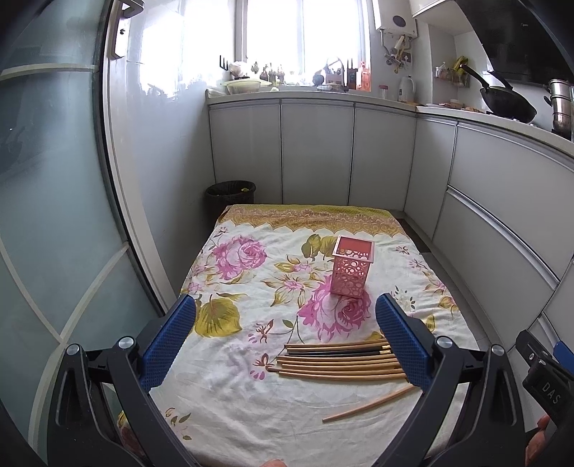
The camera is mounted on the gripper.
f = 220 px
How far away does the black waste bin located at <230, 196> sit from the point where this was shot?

approx. 977 mm

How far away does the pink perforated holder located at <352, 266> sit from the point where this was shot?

approx. 399 mm

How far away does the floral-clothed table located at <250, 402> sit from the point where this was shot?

approx. 247 mm

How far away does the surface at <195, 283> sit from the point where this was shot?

approx. 468 mm

